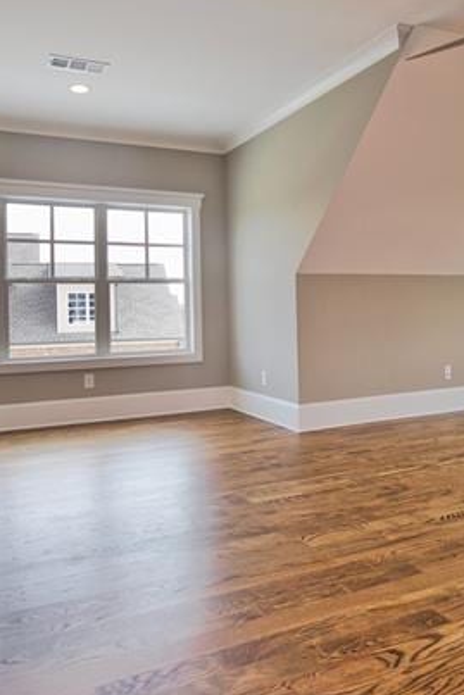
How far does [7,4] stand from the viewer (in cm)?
308

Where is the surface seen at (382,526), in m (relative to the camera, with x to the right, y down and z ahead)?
(0.75, 0.88, 2.85)

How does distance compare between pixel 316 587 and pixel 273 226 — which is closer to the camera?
pixel 316 587

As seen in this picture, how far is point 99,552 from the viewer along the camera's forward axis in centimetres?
263

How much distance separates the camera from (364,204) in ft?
14.8

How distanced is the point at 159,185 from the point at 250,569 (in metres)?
4.28

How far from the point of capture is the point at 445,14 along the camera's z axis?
3.28 metres

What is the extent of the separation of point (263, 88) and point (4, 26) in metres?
1.94

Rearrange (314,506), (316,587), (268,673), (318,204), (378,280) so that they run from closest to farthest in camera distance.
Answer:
(268,673) < (316,587) < (314,506) < (318,204) < (378,280)

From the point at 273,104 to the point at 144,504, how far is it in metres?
3.41

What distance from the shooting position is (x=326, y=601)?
2.17m

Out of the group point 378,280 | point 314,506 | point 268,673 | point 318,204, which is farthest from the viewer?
point 378,280

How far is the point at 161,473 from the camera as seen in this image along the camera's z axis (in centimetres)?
382

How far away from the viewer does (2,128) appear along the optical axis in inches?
199

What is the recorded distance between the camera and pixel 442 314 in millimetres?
5697

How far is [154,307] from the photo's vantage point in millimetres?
5884

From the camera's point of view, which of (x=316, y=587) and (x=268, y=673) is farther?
(x=316, y=587)

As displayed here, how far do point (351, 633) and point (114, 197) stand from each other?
4.63 metres

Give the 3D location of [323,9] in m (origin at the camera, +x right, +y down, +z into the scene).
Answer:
(0.54, -2.00, 3.20)

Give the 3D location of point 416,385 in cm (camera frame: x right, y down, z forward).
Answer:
(182, 36, 554)

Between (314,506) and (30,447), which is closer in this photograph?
(314,506)

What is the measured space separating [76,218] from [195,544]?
3.82 metres

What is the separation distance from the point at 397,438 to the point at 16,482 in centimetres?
290
